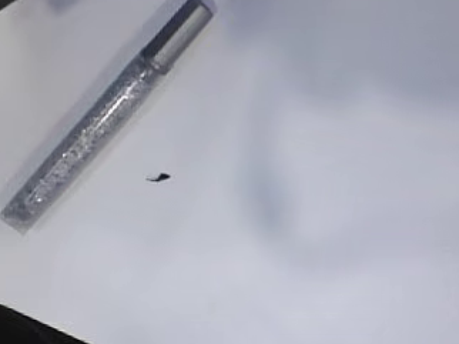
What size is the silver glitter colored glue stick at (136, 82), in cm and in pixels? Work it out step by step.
Actual size ≈ 12.8 cm
Opposite edges: (11, 225), (205, 4)
Size in the image = √((205 − 11)² + (225 − 4)²) = 294 px
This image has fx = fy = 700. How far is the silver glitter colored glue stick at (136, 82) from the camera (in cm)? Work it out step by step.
Depth = focal length × actual size ÷ size in the image = 700 × 12.8 ÷ 294 = 30.5 cm
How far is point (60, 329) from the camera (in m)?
0.329
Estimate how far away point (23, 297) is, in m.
0.328
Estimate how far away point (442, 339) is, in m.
0.309
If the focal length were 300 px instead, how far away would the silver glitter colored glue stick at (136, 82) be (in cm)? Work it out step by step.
Depth = focal length × actual size ÷ size in the image = 300 × 12.8 ÷ 294 = 13.1 cm
